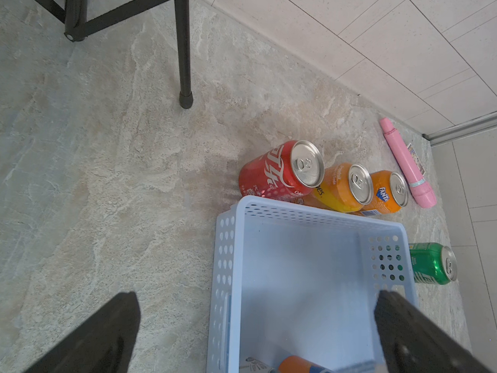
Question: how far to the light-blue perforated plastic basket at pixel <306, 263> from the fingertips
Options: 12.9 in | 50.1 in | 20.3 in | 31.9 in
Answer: 12.9 in

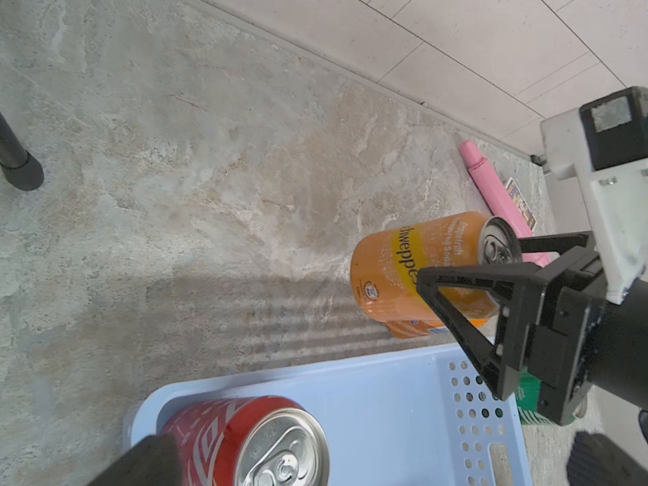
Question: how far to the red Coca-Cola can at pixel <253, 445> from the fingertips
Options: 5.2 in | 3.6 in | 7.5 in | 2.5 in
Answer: 5.2 in

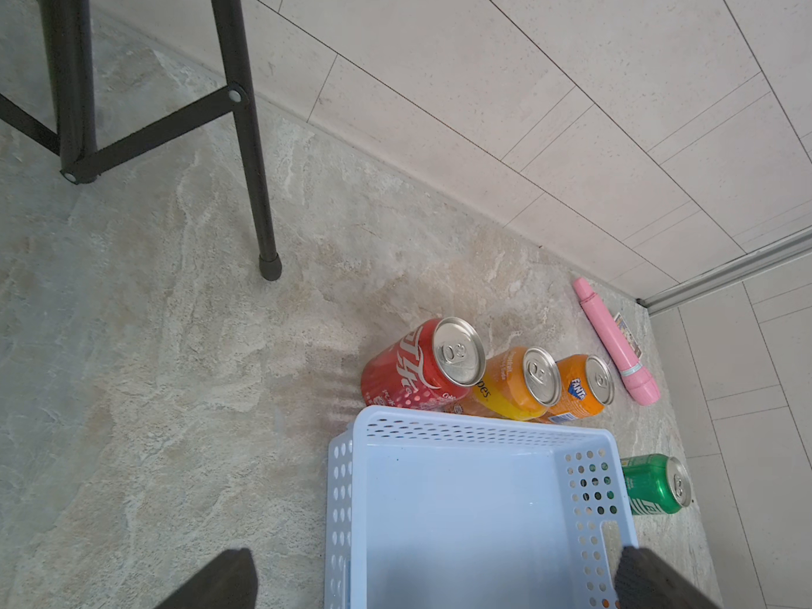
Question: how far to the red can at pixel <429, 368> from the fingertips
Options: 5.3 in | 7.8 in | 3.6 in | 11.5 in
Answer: 7.8 in

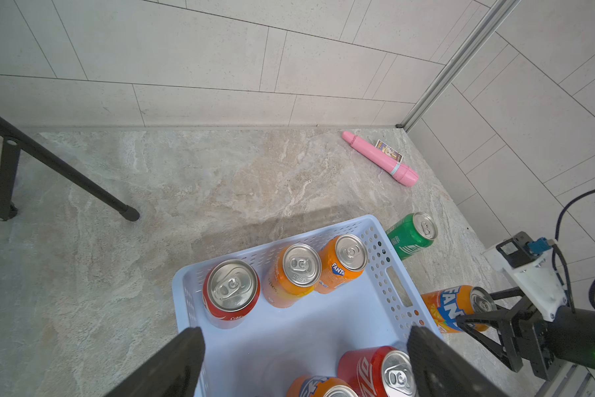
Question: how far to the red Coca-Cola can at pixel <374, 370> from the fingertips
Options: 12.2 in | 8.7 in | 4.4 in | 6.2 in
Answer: 8.7 in

